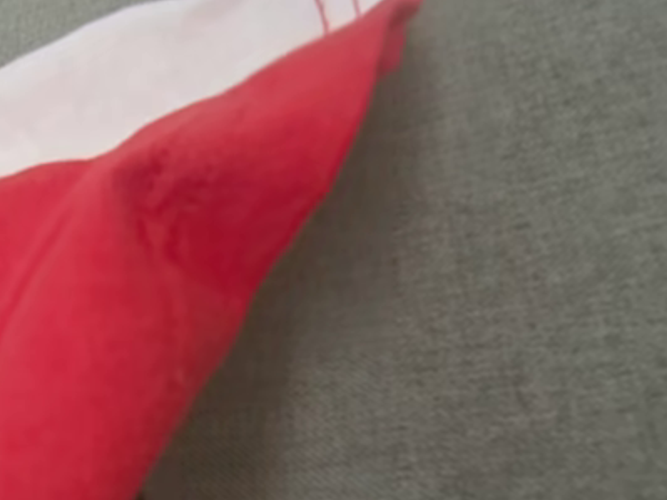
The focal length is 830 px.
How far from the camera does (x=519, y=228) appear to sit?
0.392ft

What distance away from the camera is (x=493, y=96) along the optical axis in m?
0.13

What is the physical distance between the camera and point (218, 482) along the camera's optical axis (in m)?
0.10

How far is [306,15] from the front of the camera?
160 mm

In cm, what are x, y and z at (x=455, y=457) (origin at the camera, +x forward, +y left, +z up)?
(10.2, -1.4, -2.4)

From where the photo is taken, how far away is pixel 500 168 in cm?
12.6

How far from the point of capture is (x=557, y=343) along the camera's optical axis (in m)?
0.11

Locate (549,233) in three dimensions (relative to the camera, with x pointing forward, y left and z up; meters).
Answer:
(0.118, -0.026, 0.001)

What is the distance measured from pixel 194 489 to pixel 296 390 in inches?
0.74

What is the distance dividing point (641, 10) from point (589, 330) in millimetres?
53

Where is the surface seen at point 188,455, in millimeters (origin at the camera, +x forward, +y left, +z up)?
(109, 19, -28)

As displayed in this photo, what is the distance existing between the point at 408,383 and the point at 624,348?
24mm

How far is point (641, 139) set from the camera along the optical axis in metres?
0.12

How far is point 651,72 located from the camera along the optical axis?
131 millimetres

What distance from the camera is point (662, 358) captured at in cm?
10.7
